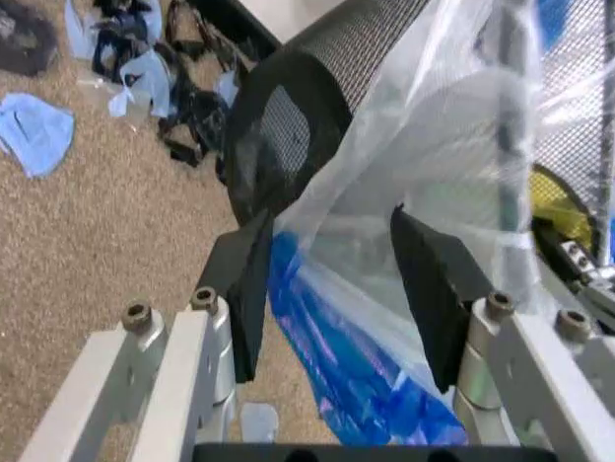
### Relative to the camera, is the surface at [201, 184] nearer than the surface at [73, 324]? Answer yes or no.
No.

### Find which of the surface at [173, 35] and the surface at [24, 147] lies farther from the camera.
The surface at [173, 35].

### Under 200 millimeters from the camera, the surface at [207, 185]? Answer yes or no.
No.

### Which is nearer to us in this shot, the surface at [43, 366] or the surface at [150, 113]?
The surface at [43, 366].

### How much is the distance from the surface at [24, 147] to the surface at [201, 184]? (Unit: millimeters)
169 millimeters.

